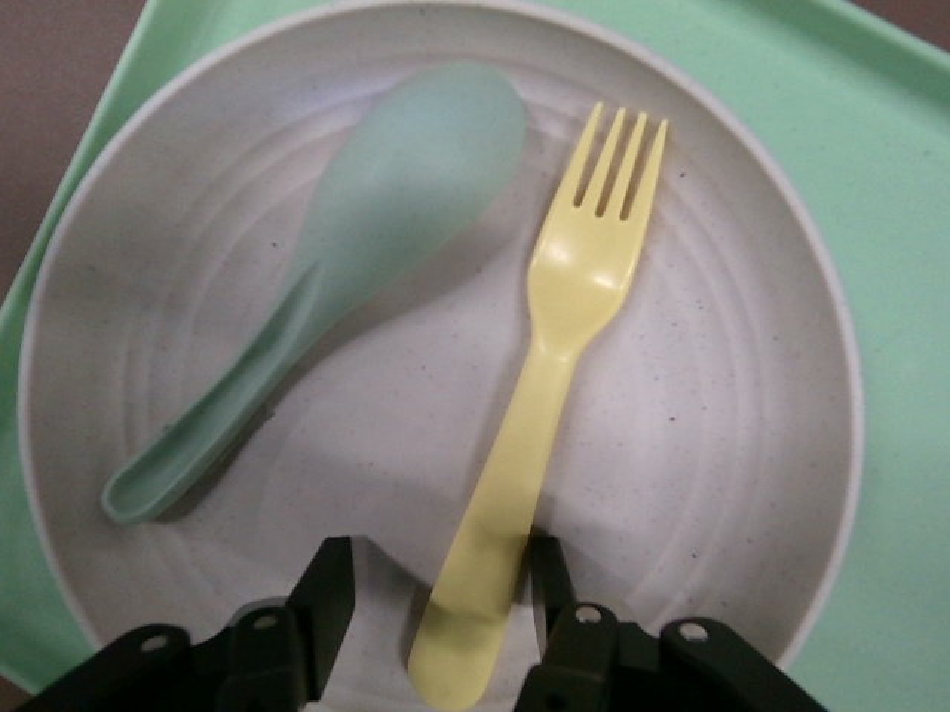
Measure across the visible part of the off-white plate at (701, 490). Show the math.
Physical size ≈ 20.4 cm
Edges: (22, 402), (842, 297)
Size in pixels = √((842 − 22)² + (402 − 297)²) = 827 px
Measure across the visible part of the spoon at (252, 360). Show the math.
Physical size ≈ 15.3 cm
Edges: (114, 520), (501, 74)
Size in pixels = √((501 − 114)² + (520 − 74)²) = 590 px
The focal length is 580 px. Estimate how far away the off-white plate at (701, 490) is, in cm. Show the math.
Depth = focal length × physical size ÷ size in pixels = 580 × 20.4 ÷ 827 = 14.3 cm
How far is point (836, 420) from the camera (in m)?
0.139
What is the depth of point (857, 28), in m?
0.135
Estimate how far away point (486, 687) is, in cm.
15.6
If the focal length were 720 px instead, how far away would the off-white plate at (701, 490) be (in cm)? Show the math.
Depth = focal length × physical size ÷ size in pixels = 720 × 20.4 ÷ 827 = 17.8 cm
